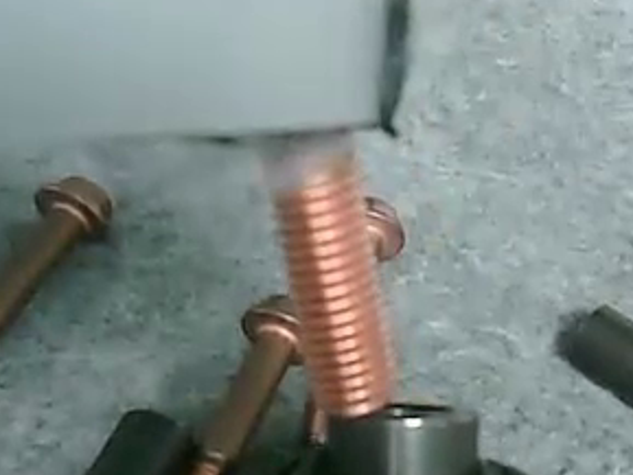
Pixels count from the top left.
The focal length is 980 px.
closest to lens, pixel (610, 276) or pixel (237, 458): Pixel (237, 458).
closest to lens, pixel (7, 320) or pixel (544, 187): Pixel (7, 320).
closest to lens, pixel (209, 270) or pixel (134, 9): Pixel (134, 9).
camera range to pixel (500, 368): 9.7 inches.
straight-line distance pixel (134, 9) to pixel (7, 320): 7.6 inches.
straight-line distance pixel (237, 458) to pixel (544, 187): 5.2 inches.
